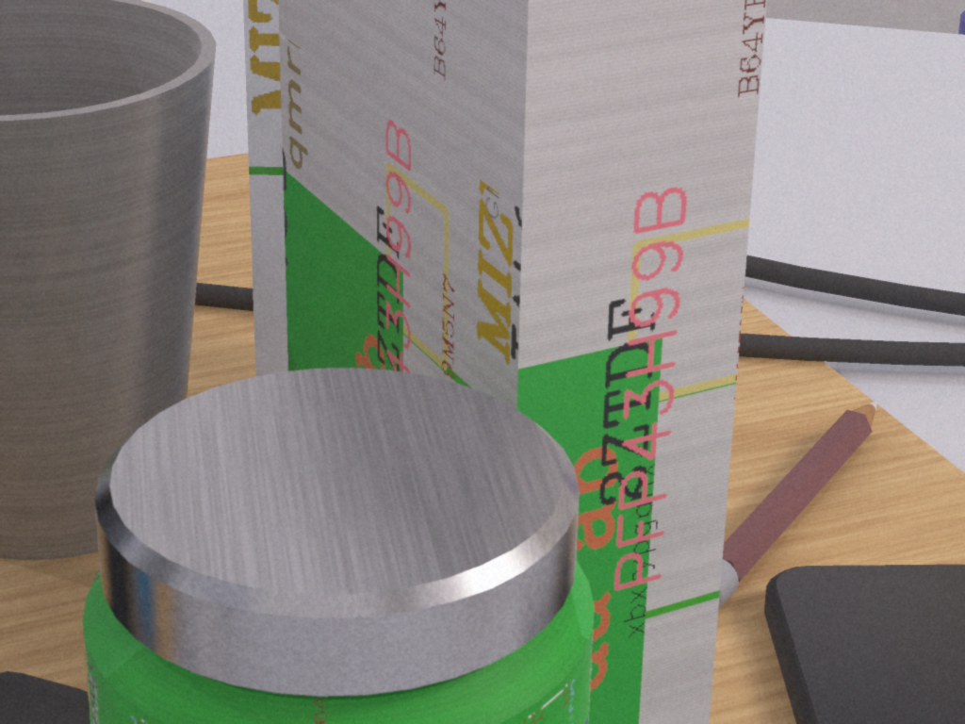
What depth would a depth sensor at the camera report for the jar at <338, 560>? 25.6 cm
What depth would a depth sensor at the camera report for the point at <938, 576>? 45.1 cm
What depth would a depth sensor at the camera report for the pencil at <792, 496>? 47.9 cm
What depth would a depth sensor at the camera report for the point at <75, 680>? 42.6 cm
What depth would a depth sensor at the camera report for the point at <578, 153>? 31.0 cm
What depth would a depth sensor at the camera report for the point at <69, 689>? 36.8 cm
